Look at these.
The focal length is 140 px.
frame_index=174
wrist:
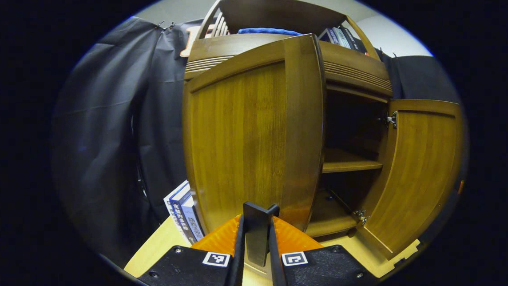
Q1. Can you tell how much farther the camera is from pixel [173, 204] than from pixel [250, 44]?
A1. 7.8 centimeters

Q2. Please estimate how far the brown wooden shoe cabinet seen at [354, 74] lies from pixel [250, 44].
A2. 25.4 centimeters

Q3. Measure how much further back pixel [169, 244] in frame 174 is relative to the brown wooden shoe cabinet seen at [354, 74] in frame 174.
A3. 10.1 centimeters

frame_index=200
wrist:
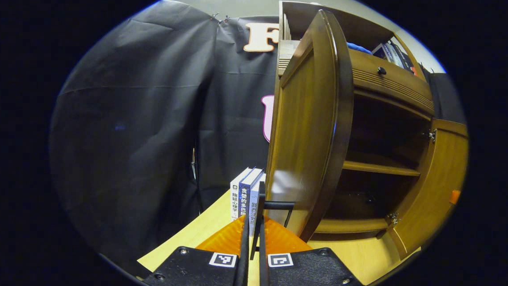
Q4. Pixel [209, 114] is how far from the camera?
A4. 66.7 centimeters

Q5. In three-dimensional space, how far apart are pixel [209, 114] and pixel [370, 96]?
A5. 65.8 centimeters

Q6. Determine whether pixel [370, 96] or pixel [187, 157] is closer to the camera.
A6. Pixel [370, 96]

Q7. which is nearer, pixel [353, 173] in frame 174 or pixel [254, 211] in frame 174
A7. Pixel [254, 211] in frame 174

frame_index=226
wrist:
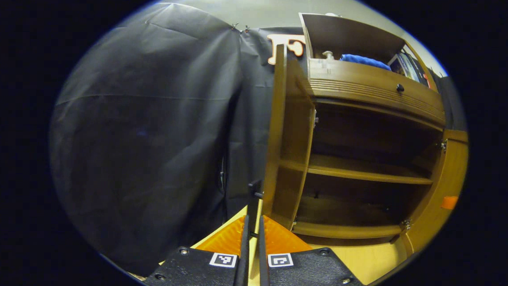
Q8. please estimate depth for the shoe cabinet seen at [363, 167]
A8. 39.3 centimeters

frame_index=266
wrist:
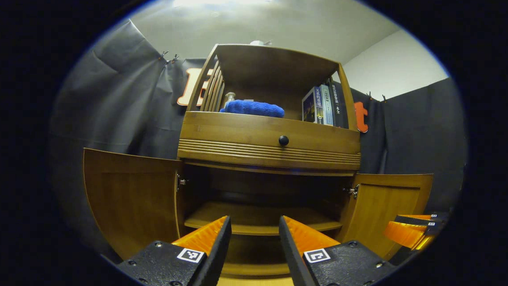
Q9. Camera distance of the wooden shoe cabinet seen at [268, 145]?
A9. 35.1 centimeters

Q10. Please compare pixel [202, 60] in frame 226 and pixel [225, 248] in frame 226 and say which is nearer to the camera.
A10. Pixel [225, 248] in frame 226

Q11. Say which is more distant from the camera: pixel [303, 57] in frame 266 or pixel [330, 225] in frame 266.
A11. Pixel [303, 57] in frame 266

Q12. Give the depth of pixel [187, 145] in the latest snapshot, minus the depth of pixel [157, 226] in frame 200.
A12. -11.3 centimeters

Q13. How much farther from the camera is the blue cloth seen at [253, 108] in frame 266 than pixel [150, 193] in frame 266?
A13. 17.4 centimeters

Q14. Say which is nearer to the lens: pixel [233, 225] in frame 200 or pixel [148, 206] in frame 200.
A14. Pixel [233, 225] in frame 200

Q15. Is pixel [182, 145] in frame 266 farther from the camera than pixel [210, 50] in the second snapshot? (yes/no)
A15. No

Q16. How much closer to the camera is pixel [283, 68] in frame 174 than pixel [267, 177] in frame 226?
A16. 2.6 centimeters

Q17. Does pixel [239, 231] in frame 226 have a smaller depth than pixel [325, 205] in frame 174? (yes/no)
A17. Yes

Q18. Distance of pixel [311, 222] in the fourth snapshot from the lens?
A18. 38.6 centimeters

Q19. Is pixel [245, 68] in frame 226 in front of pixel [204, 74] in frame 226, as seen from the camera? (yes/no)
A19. No

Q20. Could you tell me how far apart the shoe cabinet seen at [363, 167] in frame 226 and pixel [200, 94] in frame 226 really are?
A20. 69.5 centimeters

